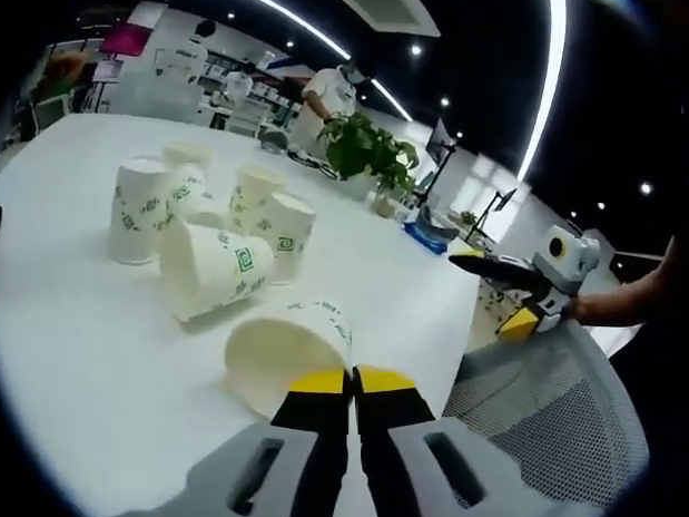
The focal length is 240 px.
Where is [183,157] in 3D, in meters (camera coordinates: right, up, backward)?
(-0.183, 0.112, -0.201)

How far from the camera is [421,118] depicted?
5.146 meters

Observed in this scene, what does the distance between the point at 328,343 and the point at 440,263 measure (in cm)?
66.4

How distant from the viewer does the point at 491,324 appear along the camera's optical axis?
2.893 metres

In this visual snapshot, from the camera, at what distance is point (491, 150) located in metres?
4.377

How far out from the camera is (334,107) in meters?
1.397

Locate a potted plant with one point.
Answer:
(364, 150)

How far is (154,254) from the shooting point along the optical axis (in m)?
0.168

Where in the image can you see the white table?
(87, 357)

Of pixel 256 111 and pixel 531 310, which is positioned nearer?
pixel 531 310

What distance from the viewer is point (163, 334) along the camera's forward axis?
0.415ft

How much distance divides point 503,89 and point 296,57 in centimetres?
475.5

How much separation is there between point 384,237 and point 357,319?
36.7 cm

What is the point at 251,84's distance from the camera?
9.951 feet

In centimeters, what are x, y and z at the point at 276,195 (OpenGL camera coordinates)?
(-6.8, 6.2, -22.2)

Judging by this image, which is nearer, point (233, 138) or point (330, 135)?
point (330, 135)

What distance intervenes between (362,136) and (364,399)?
2.486 ft

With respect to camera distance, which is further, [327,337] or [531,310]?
[531,310]

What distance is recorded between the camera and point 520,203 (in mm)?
4294
